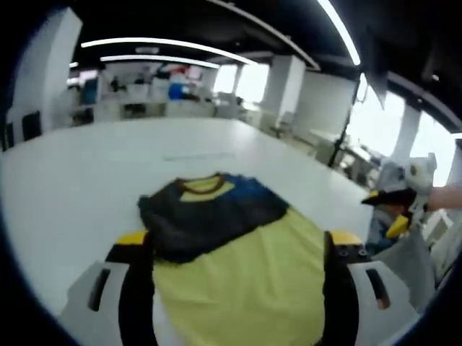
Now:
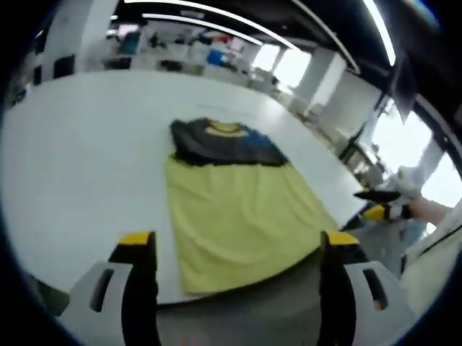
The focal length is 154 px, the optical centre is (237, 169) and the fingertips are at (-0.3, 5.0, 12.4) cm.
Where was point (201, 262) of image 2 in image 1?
out of view
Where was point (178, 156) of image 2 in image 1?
[159, 255]
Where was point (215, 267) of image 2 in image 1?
out of view
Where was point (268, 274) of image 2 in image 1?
out of view
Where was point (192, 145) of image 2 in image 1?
[174, 238]
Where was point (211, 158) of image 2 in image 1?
[200, 247]
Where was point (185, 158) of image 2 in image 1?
[168, 257]
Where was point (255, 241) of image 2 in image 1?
[283, 329]
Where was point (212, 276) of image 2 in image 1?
out of view
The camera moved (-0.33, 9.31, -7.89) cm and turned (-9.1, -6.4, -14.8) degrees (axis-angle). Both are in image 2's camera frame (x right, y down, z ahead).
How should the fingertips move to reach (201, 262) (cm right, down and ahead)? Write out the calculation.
In image 1: out of view, so can't triangulate
Depth by eye ≈ 17.2 cm
Right of the camera ≈ -4.7 cm
Down from the camera ≈ 12.3 cm
From the fingertips = (right, down, depth) - fingertips = (-4.7, 12.3, 17.2) - (-0.3, 5.0, 12.4) = (-4.4, 7.3, 4.8) cm
Between the fingers? no
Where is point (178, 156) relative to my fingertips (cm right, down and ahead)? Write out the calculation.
In image 1: (159, 255)
Lens distortion: too large to triangulate
Depth by eye ≈ 29.4 cm
Right of the camera ≈ -11.8 cm
Down from the camera ≈ -2.6 cm
From the fingertips = (right, down, depth) - fingertips = (-11.8, -2.6, 29.4) - (-0.3, 5.0, 12.4) = (-11.5, -7.6, 17.0) cm
Between the fingers? no
